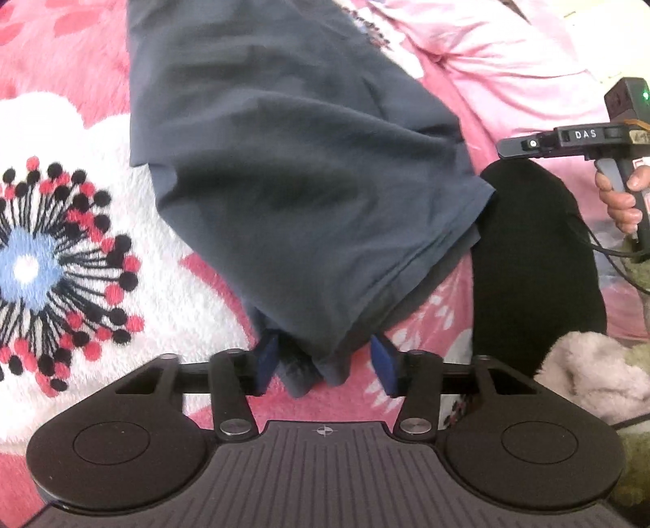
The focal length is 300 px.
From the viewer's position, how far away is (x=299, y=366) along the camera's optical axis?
0.166 meters

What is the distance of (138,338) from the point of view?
0.131 meters

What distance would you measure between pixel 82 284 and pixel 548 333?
0.344m

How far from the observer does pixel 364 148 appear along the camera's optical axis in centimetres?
21.0

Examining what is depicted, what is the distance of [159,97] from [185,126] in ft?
0.096

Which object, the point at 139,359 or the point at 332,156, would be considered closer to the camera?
the point at 139,359

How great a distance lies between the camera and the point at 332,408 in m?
0.183

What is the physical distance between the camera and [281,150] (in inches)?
6.18

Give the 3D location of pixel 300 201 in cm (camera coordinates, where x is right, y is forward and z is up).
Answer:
(-1.5, 17.0, 3.7)

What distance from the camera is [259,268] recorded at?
14.6 centimetres

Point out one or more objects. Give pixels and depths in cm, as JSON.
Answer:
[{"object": "dark grey garment", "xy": [293, 171], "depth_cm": 16.0}, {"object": "pink floral blanket", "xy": [81, 227], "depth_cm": 12.4}, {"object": "black rounded mass", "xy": [528, 264], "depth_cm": 25.5}]

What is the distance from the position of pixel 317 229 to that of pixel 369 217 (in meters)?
0.046

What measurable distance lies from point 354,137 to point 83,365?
0.720 feet

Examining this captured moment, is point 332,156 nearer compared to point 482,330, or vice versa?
point 332,156

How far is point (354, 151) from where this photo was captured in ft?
0.669

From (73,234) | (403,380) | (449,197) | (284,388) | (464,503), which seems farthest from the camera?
(449,197)

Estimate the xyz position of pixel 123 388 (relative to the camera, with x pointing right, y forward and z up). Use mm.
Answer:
(-58, 68, -35)

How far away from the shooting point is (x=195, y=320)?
5.95 inches
